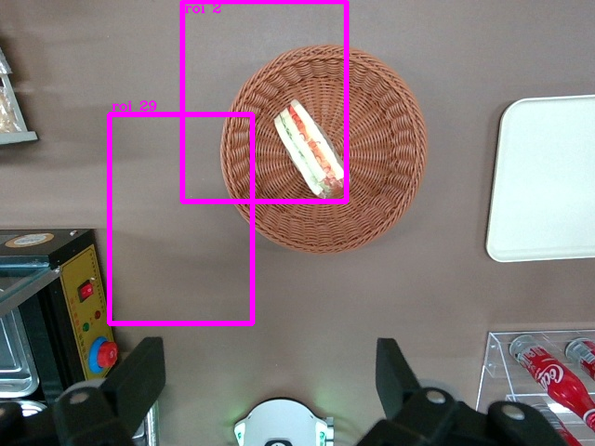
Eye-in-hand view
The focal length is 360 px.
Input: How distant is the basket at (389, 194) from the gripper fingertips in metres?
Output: ~0.432 m
